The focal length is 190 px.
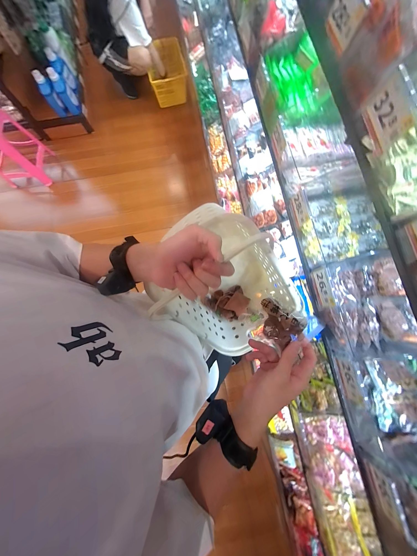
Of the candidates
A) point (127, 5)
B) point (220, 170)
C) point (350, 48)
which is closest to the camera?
point (350, 48)

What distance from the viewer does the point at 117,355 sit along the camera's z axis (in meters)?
0.22

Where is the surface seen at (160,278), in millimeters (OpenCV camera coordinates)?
(-67, 1, 264)

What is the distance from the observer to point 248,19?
0.66 meters

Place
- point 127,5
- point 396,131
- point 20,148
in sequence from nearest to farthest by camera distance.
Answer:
point 396,131, point 127,5, point 20,148

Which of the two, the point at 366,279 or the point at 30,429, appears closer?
the point at 30,429

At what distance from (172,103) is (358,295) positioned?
2.48 meters

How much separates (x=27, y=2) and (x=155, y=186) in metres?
1.50

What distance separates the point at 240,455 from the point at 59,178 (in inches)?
100.81

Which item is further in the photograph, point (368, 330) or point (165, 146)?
point (165, 146)

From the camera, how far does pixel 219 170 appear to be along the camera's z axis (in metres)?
1.11

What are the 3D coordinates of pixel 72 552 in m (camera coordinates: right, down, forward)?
(-0.094, 0.190, 0.130)

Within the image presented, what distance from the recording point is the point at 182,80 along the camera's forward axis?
179.0 cm

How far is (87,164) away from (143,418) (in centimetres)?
236.2

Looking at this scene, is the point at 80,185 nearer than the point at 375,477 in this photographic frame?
No

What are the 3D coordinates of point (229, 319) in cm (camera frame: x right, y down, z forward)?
(6.6, 13.2, 60.1)

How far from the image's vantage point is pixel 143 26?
5.249 ft

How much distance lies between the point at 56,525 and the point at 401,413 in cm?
60.5

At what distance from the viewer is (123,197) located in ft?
5.70

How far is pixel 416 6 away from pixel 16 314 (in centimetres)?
64.7

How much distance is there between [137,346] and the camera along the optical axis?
0.25 metres

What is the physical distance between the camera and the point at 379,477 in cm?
40.3

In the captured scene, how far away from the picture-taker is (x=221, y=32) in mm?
1010
